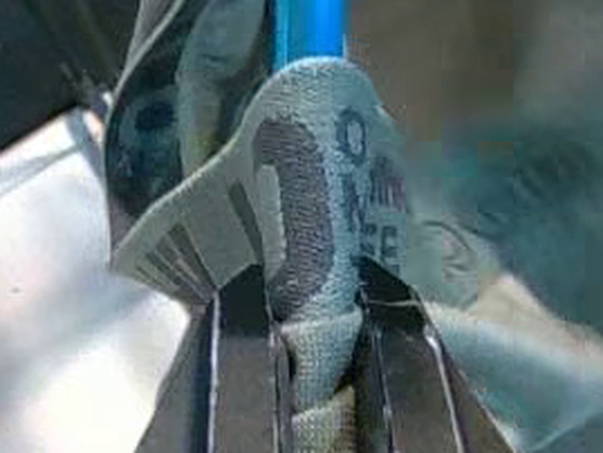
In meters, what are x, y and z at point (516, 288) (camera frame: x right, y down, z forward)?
(0.036, 0.010, 0.156)

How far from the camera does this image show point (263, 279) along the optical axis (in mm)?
94

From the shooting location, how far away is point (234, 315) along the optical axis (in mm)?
90

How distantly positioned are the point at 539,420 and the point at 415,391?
0.06m

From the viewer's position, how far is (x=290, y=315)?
0.295 feet

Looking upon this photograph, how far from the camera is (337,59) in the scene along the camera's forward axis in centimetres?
9.8

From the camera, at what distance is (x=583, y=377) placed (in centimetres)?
13.3

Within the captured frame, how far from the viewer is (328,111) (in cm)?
9.5

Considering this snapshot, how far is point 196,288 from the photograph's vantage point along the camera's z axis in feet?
0.45

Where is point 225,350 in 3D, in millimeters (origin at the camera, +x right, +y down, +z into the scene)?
(-7, 11, 85)

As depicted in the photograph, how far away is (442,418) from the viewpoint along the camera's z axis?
80mm

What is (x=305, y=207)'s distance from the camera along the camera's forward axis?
3.65 inches

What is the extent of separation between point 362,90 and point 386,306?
24 millimetres

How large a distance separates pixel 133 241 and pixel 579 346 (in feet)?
0.22

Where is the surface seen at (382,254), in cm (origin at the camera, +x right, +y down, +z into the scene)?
(0.9, 0.3, 10.5)
